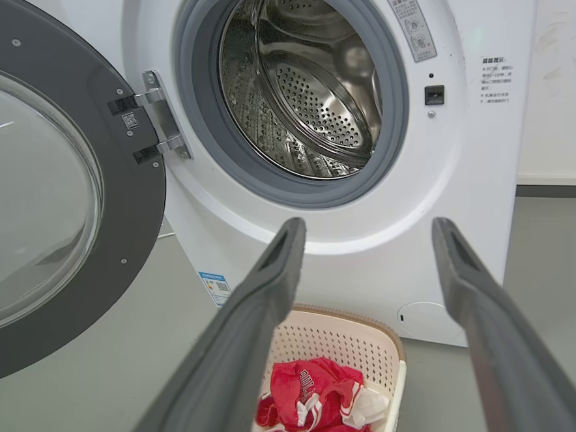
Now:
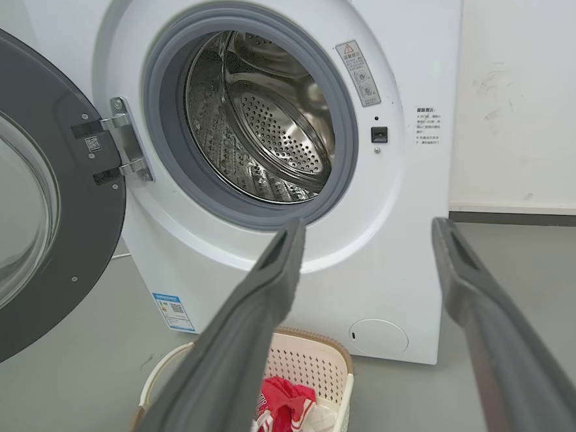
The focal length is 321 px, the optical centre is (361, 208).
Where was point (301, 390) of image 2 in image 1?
[348, 372]
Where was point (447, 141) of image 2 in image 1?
[519, 98]
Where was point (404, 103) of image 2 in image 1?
[467, 53]
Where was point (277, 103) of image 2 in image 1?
[314, 73]
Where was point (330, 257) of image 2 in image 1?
[377, 236]
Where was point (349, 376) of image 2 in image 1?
[401, 363]
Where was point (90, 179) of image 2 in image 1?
[130, 158]
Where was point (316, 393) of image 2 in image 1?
[364, 376]
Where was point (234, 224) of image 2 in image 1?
[275, 202]
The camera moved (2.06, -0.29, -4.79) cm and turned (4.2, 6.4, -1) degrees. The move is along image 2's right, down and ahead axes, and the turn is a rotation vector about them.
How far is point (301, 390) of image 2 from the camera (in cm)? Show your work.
Same point in image 1: (348, 372)
Lens distortion: small
With the camera's turn undone = (348, 372) rotated by (-4.2, -6.4, 1) degrees = (307, 404)
Shift in y = 404 - 390 = 14 px
Pixels from centre = 404 - 208 = 196 px
Depth = (focal length * move down - pixels from centre * move ahead) / shift = (321 * (-0.29) - 196 * (-4.79)) / 14 = (-93.09 - (-938.84)) / 14 = 845.75 / 14 = 60.4 cm
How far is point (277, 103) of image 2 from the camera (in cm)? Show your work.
Same point in image 1: (314, 73)
Lens distortion: small
With the camera's turn undone = (314, 73) rotated by (-4.2, -6.4, 1) degrees = (281, 96)
Shift in y = 96 - 103 = -7 px, too small to triangulate
Depth by eye ≈ 83.5 cm
